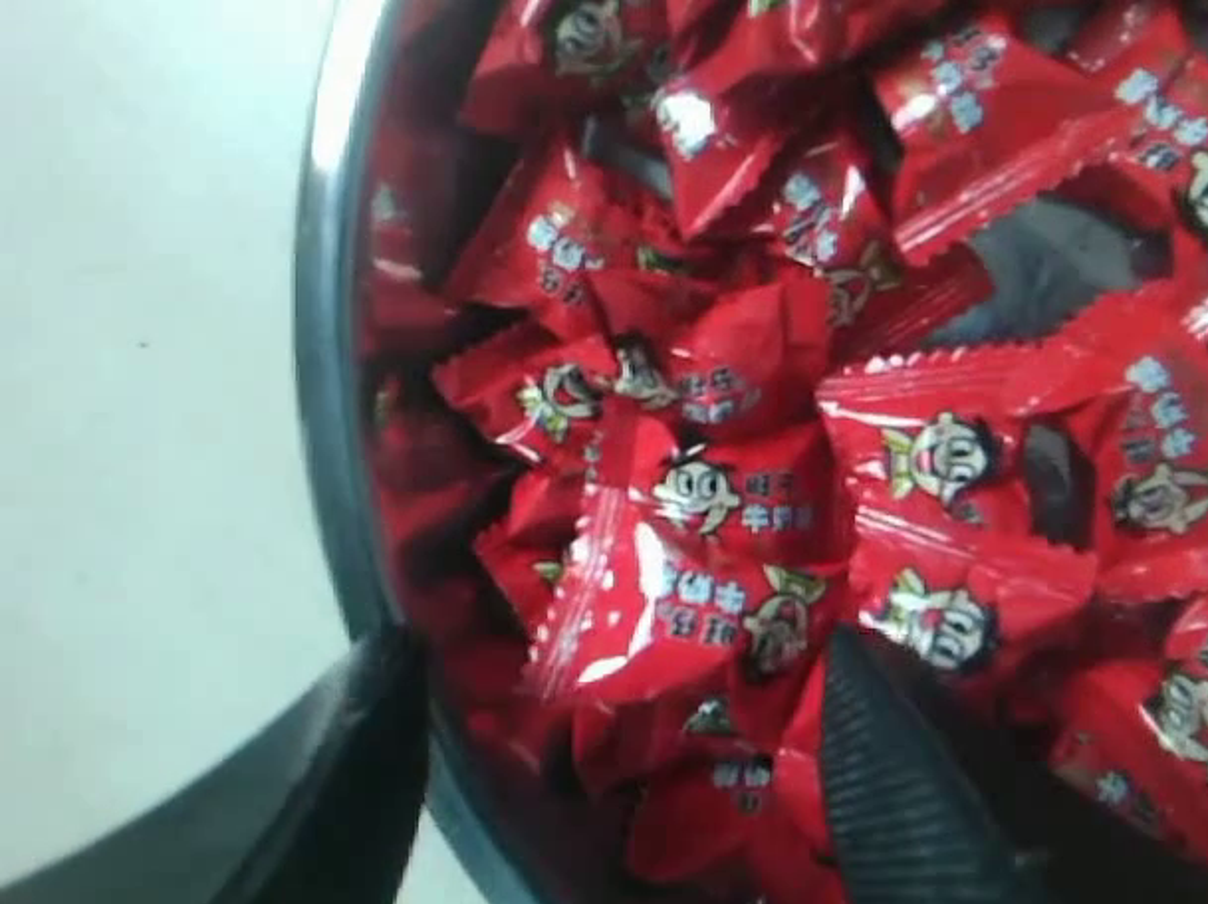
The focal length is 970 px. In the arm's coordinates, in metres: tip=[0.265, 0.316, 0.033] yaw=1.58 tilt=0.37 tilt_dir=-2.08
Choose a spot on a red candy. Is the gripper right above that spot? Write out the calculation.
Red candy: pixel (959, 98)
Where the gripper would land: (656, 653)
Error right in the picture ≈ 0.034 m
Error up in the picture ≈ 0.074 m
Picture right, in the arm's axes = (cos(yaw), sin(yaw)) = (cos(1.58), sin(1.58)) = (-0.009, 1.000)
Picture up, in the arm's axes = (-sin(yaw), cos(yaw)) = (-1.000, -0.009)
Move = error right * picture right + error up * picture up = 0.034 * (-0.009, 1.000) + 0.074 * (-1.000, -0.009) = (-0.074, 0.033) m
Goal = tip + move = (0.265, 0.316) + (-0.074, 0.033) = (0.191, 0.349) m
Distance to move = sqrt((-0.074)^2 + 0.033^2) = 0.081 m
Lined up (within 0.02 m)? 0.081 >= 0.02, so no
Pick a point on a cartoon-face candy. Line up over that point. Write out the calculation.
Cartoon-face candy: pixel (695, 490)
Where the gripper would land: (656, 653)
Error right in the picture ≈ 0.002 m
Error up in the picture ≈ 0.021 m
Picture right, in the arm's axes = (cos(yaw), sin(yaw)) = (cos(1.58), sin(1.58)) = (-0.009, 1.000)
Picture up, in the arm's axes = (-sin(yaw), cos(yaw)) = (-1.000, -0.009)
Move = error right * picture right + error up * picture up = 0.002 * (-0.009, 1.000) + 0.021 * (-1.000, -0.009) = (-0.021, 0.002) m
Goal = tip + move = (0.265, 0.316) + (-0.021, 0.002) = (0.244, 0.318) m
Distance to move = sqrt((-0.021)^2 + 0.002^2) = 0.021 m
Lined up already (within 0.02 m)? 0.021 >= 0.02, so no
